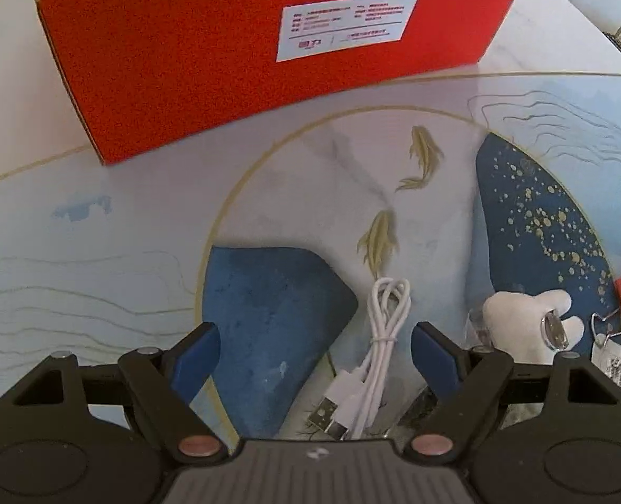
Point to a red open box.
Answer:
(267,41)

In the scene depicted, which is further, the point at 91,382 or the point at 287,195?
the point at 287,195

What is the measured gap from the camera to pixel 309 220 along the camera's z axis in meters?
0.197

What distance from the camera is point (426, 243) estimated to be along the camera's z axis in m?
0.200

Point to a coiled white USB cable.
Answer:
[373,358]

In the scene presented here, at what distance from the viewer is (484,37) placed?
241 mm

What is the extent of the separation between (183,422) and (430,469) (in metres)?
0.046

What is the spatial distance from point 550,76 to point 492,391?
337mm

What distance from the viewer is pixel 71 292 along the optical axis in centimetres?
16.6

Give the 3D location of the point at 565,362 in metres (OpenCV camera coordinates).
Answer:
(0.064, 0.029, 0.083)

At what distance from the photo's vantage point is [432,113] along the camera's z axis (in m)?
0.240

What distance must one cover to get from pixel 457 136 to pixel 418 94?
0.133 feet

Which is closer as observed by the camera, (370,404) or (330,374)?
(370,404)

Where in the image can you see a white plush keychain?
(527,322)

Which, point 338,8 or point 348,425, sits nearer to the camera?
point 348,425

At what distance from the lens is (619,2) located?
1.215 m

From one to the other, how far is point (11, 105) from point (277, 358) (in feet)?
0.816

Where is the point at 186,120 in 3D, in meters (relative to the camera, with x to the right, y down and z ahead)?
(-0.066, -0.069, 0.195)

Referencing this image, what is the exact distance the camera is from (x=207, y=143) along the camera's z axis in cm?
20.8

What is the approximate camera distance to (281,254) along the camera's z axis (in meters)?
0.188
